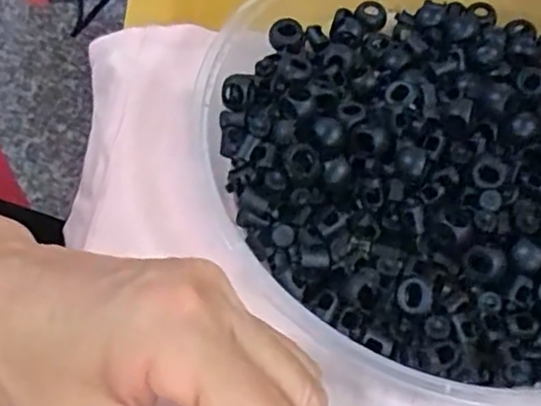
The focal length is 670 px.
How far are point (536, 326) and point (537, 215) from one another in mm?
48

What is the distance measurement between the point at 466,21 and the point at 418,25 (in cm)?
2.5

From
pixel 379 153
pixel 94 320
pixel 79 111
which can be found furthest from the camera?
pixel 79 111

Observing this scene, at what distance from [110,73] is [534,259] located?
0.22 metres

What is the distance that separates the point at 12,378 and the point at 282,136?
15.0cm

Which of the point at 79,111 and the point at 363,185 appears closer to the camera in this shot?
the point at 363,185

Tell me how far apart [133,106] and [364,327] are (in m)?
0.16

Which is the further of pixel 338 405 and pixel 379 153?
pixel 379 153

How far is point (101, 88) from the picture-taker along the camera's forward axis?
0.34 m

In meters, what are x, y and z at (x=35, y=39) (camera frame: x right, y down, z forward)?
(-0.360, -0.251, 1.005)

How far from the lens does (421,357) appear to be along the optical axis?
25.1cm

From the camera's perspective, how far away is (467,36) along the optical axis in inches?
13.42

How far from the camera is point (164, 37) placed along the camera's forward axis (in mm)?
345

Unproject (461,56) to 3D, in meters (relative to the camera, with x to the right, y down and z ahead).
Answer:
(0.098, -0.076, 0.336)

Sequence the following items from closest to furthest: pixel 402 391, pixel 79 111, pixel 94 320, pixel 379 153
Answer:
pixel 94 320, pixel 402 391, pixel 379 153, pixel 79 111

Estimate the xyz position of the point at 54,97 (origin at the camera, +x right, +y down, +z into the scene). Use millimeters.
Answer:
(-314, -155, 965)

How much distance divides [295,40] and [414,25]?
75 millimetres

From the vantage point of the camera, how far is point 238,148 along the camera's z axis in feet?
0.98

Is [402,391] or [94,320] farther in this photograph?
[402,391]

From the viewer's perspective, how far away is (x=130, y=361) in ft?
0.61

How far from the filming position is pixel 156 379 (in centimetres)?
18.4

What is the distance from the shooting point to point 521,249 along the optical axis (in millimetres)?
277

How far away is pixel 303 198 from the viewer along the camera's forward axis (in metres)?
0.29
